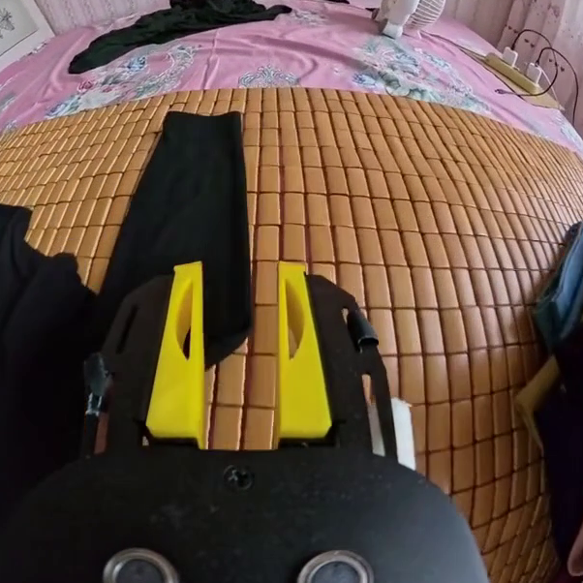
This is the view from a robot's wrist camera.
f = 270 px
[request] What depth would a depth sensor at the camera report for the surface at x=28, y=179?
[A] 30.0cm
[B] 50.0cm
[reply] A
[request] In this image, is the surface at x=77, y=113 over 20cm away from the camera?
[A] Yes
[B] No
[reply] A
[request] Is the separation between the surface at x=216, y=171 and the camera under 49cm?
[A] No
[B] Yes
[reply] B
[request] How far is the surface at x=325, y=197 from me, looking through this camera?
[A] 50.0cm
[B] 29.3cm
[reply] B
[request] Give me the range from the camera to the surface at x=18, y=258.
[A] 45.7cm
[B] 23.6cm
[reply] B
[request] Quick one: depth of the surface at x=12, y=131?
[A] 59.0cm
[B] 36.3cm
[reply] B
[request] distance the surface at x=18, y=258 and the surface at x=216, y=171
[A] 6.4cm
[B] 13.7cm
[C] 29.5cm
[reply] C
